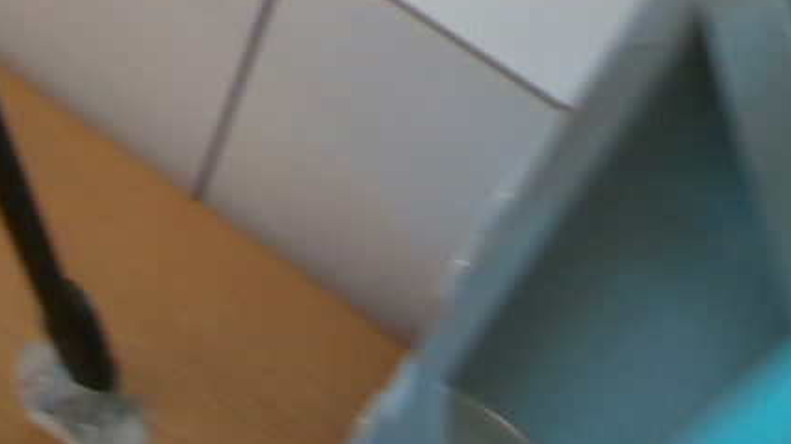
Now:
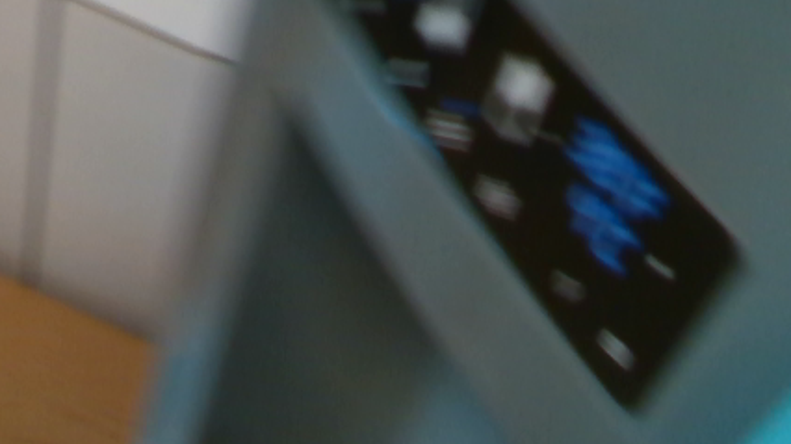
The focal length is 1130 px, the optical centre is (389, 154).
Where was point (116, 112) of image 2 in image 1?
[322, 54]
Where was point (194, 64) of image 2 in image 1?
[409, 19]
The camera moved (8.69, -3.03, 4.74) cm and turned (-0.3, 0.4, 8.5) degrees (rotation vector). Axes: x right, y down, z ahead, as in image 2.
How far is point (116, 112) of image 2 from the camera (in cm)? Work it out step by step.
Same point in image 1: (322, 54)
Lens distortion: small
Corrected for the turn = (322, 54) rotated by (0.3, -0.4, -8.5) degrees = (300, 60)
Disparity in x = 300 - 116 = 184 px
Pixels from centre = 300 - 389 = -89 px
Depth = (focal length * move right - pixels from centre * move ahead) / disparity = (1130 * 8.69 - (-89) * 4.74) / 184 = (9819.7 - (-421.86)) / 184 = 10241.56 / 184 = 55.7 cm
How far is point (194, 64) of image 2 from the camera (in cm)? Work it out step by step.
Same point in image 1: (409, 19)
Lens distortion: small
Corrected for the turn = (409, 19) rotated by (0.3, -0.4, -8.5) degrees = (381, 12)
Disparity in x = 381 - 194 = 187 px
Pixels from centre = 381 - 389 = -8 px
Depth = (focal length * move right - pixels from centre * move ahead) / disparity = (1130 * 8.69 - (-8) * 4.74) / 187 = (9819.7 - (-37.92)) / 187 = 9857.62 / 187 = 52.7 cm
